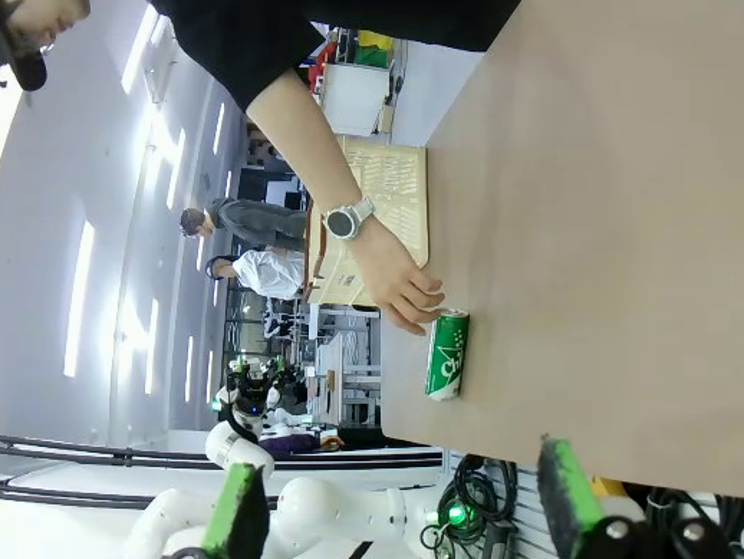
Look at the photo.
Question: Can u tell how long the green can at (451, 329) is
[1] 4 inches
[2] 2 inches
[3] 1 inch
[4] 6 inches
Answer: [4]

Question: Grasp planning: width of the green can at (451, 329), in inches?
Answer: 2 inches

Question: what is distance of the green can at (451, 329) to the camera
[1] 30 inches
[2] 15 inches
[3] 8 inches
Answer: [1]

